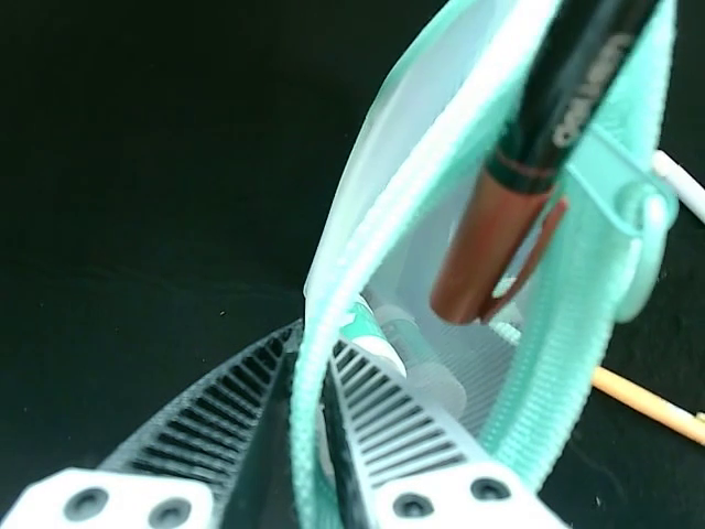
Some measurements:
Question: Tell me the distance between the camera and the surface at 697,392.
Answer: 25.7 cm

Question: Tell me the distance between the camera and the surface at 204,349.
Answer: 26.4 cm

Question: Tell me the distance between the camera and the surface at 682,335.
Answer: 25.9 cm

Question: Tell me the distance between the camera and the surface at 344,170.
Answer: 26.7 cm

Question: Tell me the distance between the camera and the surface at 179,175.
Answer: 26.8 cm

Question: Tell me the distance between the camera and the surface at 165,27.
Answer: 27.1 cm

